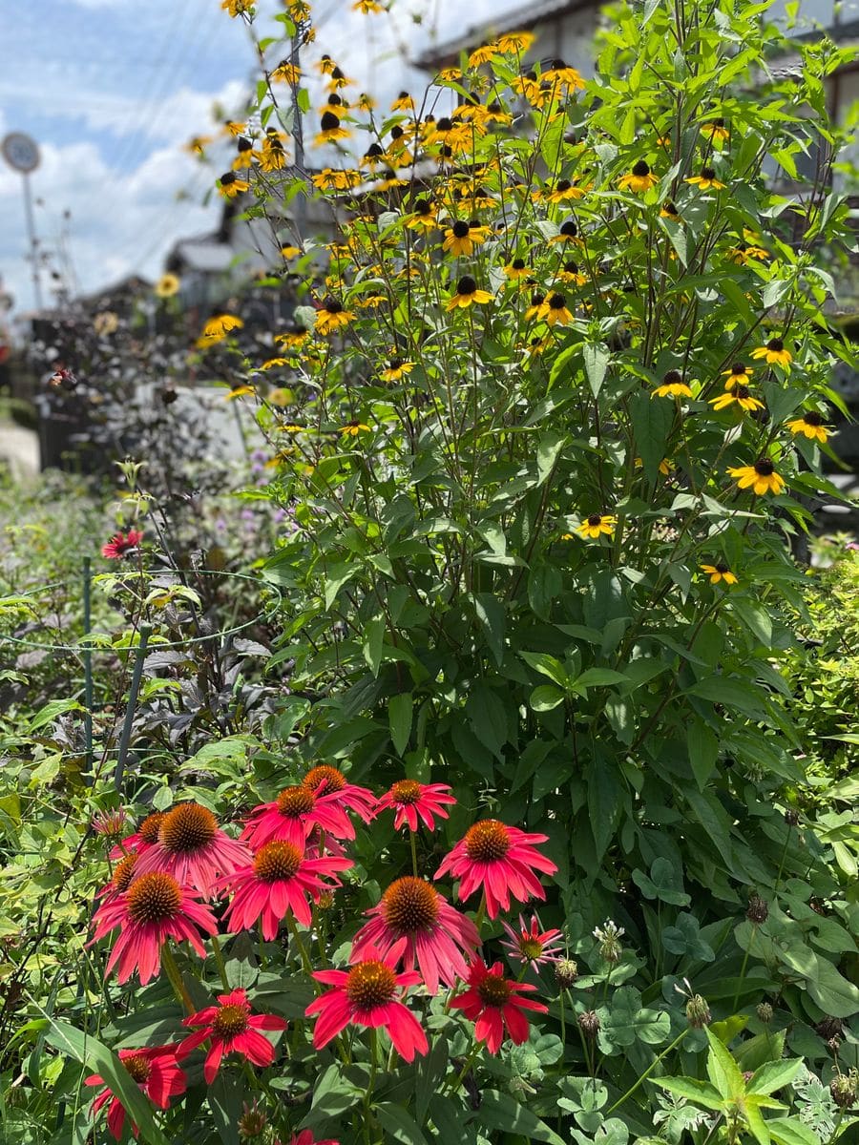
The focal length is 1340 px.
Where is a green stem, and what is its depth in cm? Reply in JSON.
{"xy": [648, 1071], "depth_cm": 97.8}
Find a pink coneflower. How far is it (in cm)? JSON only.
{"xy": [279, 886], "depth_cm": 89.2}
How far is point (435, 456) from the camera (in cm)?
123.3
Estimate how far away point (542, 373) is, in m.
1.264
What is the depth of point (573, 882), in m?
1.190
